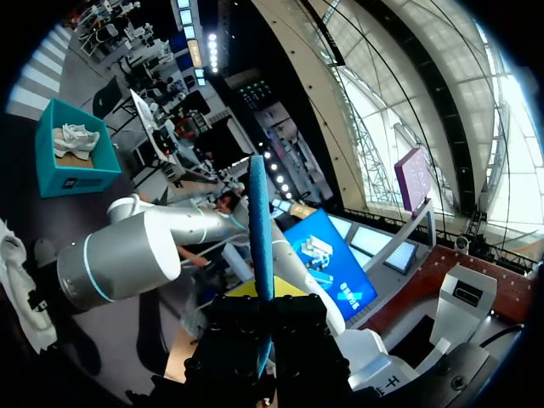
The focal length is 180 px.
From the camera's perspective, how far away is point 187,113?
5.11 m

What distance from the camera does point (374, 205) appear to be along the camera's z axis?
17.221 ft

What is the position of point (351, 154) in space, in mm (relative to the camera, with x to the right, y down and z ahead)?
(2836, -1887, 5645)

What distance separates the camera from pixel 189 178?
3429 millimetres

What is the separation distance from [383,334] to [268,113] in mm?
6804

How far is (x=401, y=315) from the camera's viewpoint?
1381 millimetres

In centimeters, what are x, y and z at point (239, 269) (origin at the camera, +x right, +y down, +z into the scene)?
(-40.9, 81.2, 225.2)

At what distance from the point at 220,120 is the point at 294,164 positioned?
316.0 centimetres

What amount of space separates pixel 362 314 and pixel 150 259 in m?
2.43

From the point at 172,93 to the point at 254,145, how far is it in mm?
3689

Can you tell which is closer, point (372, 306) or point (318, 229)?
point (318, 229)

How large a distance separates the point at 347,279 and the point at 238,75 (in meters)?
7.07

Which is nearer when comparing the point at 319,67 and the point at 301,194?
the point at 319,67

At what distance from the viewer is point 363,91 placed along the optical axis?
4323 mm

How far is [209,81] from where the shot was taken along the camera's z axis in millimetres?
5229

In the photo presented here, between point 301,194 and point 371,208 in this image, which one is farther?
point 301,194

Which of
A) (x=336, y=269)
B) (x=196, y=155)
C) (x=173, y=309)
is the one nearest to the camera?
(x=173, y=309)

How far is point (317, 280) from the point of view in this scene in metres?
1.43

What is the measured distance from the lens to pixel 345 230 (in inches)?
158.83

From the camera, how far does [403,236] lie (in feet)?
5.65

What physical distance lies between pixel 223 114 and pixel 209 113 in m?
0.54

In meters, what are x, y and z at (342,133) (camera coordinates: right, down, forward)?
(2.472, -2.561, 5.396)

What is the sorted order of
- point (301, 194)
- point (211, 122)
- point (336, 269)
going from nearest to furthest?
1. point (336, 269)
2. point (211, 122)
3. point (301, 194)
